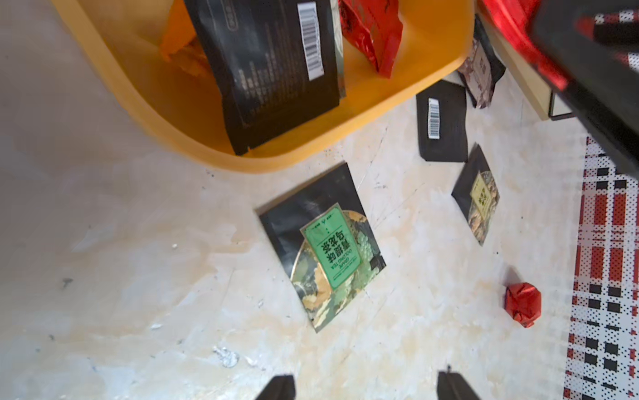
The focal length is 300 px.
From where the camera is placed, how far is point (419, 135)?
0.28 m

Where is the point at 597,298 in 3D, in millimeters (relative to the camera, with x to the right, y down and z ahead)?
(610, 203, 578)

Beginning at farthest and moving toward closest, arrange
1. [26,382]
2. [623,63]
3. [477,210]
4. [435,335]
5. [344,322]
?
1. [477,210]
2. [435,335]
3. [344,322]
4. [26,382]
5. [623,63]

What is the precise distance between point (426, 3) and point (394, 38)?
3.7 cm

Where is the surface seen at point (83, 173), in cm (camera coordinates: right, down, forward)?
(-10.4, -1.0, 15.5)

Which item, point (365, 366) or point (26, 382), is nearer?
point (26, 382)

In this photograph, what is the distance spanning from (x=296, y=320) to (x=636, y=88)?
20.8cm

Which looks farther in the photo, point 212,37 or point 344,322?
point 344,322

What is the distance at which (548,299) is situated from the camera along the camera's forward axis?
0.48 m

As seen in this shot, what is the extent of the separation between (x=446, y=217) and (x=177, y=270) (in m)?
0.25

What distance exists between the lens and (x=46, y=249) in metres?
0.15

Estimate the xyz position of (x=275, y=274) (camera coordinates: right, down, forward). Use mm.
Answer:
(-27, 46, 204)

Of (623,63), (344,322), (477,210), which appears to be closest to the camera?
(623,63)

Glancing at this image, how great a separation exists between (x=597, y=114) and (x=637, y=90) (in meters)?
0.04

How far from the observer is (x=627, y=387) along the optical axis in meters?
0.50

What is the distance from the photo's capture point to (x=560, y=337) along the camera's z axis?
520 millimetres

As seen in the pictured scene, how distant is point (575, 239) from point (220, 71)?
73.5 centimetres

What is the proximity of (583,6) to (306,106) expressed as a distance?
139 mm

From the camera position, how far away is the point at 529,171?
0.44 m

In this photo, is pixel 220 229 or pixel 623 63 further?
pixel 220 229

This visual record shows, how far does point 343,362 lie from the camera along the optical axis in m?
0.23

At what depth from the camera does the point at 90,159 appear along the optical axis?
157mm

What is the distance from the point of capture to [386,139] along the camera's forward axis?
0.861 ft
